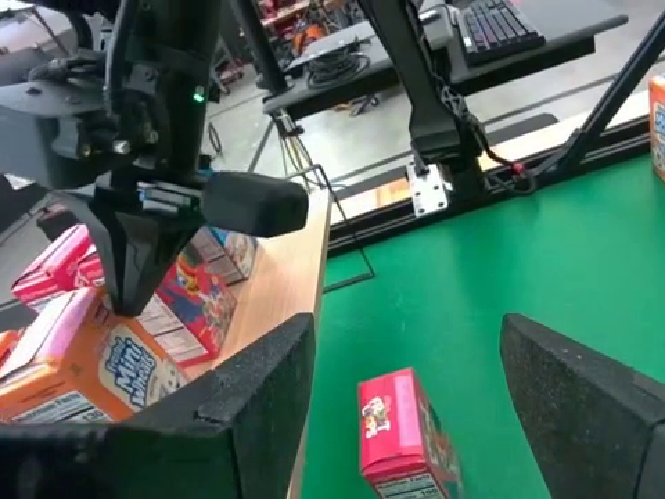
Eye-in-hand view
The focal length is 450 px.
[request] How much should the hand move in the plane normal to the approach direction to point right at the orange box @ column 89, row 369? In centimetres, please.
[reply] left 15.9; down 8.3
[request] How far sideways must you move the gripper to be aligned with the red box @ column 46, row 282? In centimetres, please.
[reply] left 24.4
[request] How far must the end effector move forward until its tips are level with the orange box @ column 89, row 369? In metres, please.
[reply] 0.104
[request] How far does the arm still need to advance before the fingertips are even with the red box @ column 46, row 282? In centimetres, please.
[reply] 19.8
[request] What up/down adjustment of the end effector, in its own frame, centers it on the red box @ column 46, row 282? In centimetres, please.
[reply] down 7.4
